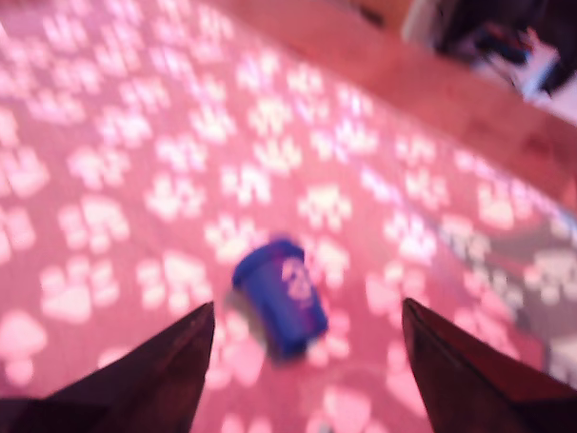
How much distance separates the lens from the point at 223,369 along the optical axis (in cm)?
16.8

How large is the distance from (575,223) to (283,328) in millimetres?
229

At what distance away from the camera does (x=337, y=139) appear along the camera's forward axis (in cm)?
31.4

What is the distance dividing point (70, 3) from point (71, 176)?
268mm

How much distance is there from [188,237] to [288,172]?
0.085 meters

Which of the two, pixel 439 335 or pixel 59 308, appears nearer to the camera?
pixel 439 335

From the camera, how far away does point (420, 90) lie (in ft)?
1.330

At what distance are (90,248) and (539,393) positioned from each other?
0.183 metres

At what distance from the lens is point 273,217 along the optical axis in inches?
9.38

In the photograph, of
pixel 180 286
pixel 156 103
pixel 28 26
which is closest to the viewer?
pixel 180 286

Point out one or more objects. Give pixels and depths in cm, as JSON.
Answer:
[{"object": "capsule", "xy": [282, 295], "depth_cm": 17.5}]

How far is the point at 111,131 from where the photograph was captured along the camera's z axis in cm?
26.9

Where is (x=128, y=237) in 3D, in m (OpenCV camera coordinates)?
(-0.077, 0.010, 0.208)

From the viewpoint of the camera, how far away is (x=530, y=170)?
33.0 centimetres

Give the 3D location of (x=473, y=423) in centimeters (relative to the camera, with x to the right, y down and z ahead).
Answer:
(3.8, 4.2, 8.9)

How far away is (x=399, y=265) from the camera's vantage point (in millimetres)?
229

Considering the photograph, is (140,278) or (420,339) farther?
(140,278)

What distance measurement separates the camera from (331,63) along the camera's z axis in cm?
41.7
